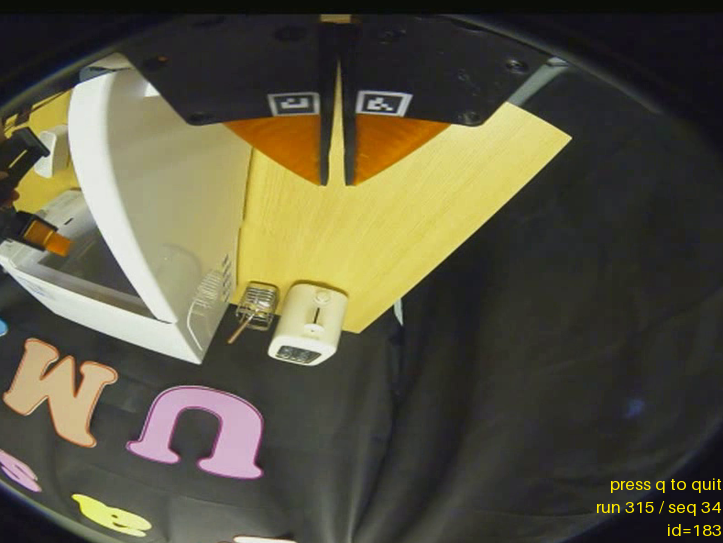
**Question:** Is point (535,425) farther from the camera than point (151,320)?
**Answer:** Yes

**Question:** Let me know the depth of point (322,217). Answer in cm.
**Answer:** About 43.9 cm

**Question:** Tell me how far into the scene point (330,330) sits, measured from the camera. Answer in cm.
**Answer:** About 55.1 cm

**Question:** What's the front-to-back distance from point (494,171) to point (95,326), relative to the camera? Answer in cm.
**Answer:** About 8.3 cm

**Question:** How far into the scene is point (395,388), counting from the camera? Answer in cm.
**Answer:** About 73.0 cm

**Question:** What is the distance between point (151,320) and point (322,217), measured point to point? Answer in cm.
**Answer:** About 29.5 cm

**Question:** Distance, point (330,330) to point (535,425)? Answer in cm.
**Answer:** About 43.0 cm

